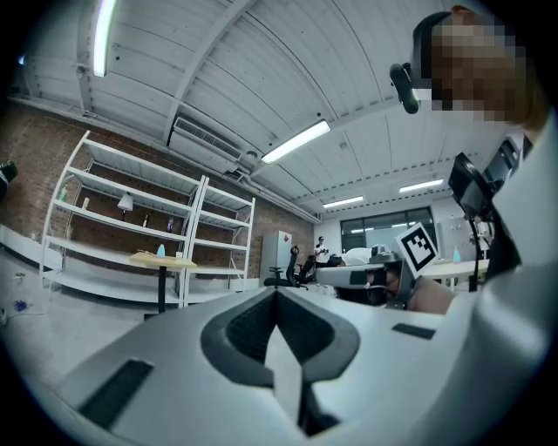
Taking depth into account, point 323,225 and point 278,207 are 2.47 metres apart.
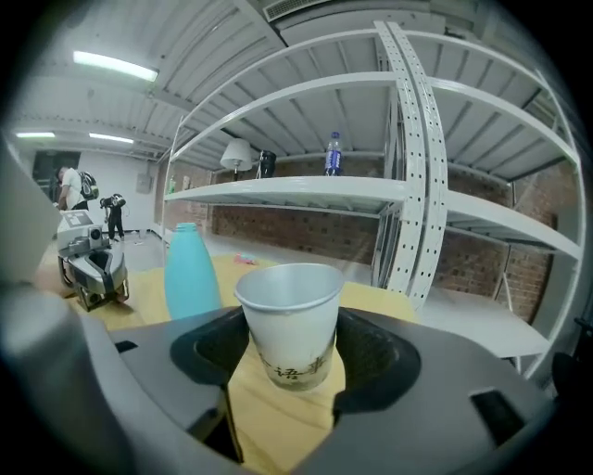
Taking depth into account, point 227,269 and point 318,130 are 0.86 metres apart.
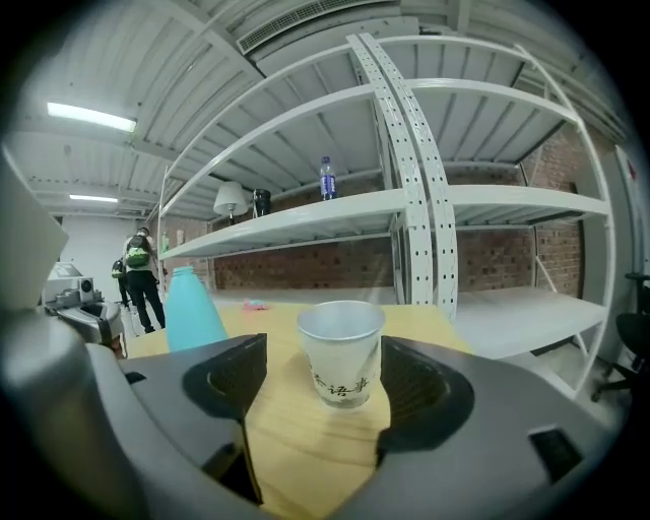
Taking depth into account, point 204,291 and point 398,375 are 0.21 metres apart.
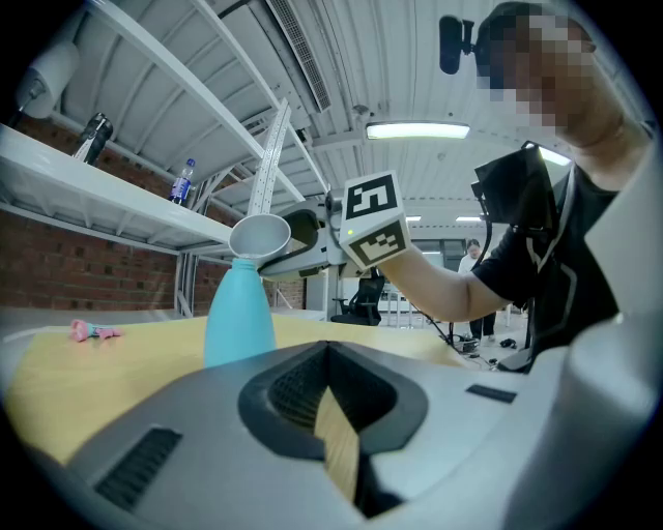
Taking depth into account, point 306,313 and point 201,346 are 1.18 metres apart.
